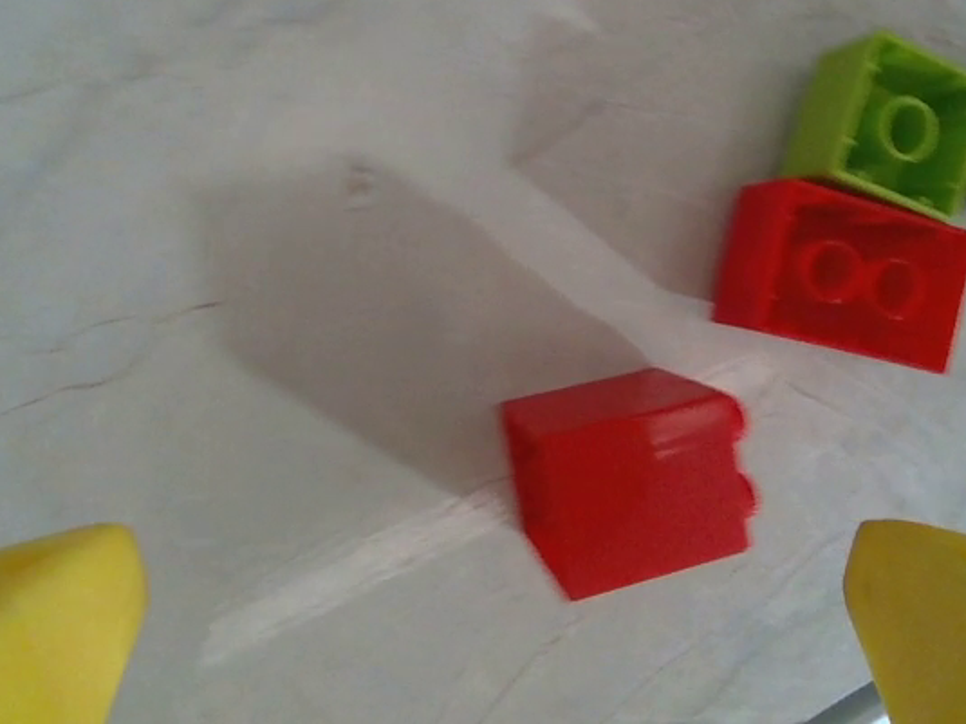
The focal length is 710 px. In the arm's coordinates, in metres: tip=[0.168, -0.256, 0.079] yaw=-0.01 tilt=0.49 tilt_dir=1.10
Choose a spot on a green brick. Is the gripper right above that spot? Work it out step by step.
Green brick: pixel (896, 125)
Where the gripper would land: (425, 452)
Offset right in the image ≈ 0.099 m
Offset up in the image ≈ 0.070 m
Image right, in the arm's axes = (cos(yaw), sin(yaw)) = (cos(-0.01), sin(-0.01)) = (1.000, -0.010)
Image up, in the arm's axes = (-sin(yaw), cos(yaw)) = (0.010, 1.000)
Move = offset right * image right + offset up * image up = 0.099 * (1.000, -0.010) + 0.070 * (0.010, 1.000) = (0.100, 0.069) m
New position = tip + move = (0.168, -0.256) + (0.100, 0.069) = (0.268, -0.187) m
Length of the move = sqrt(0.100^2 + 0.069^2) = 0.121 m
Lined up (within 0.02 m)? 0.121 >= 0.02, so no
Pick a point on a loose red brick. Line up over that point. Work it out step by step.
Loose red brick: pixel (625, 481)
Where the gripper would land: (425, 452)
Offset right in the image ≈ 0.032 m
Offset up in the image ≈ -0.001 m
Image right, in the arm's axes = (cos(yaw), sin(yaw)) = (cos(-0.01), sin(-0.01)) = (1.000, -0.010)
Image up, in the arm's axes = (-sin(yaw), cos(yaw)) = (0.010, 1.000)
Move = offset right * image right + offset up * image up = 0.032 * (1.000, -0.010) + (-0.001) * (0.010, 1.000) = (0.032, -0.001) m
New position = tip + move = (0.168, -0.256) + (0.032, -0.001) = (0.200, -0.257) m
Length of the move = sqrt(0.032^2 + (-0.001)^2) = 0.032 m
Lined up to begin with (within 0.02 m)? 0.032 >= 0.02, so no
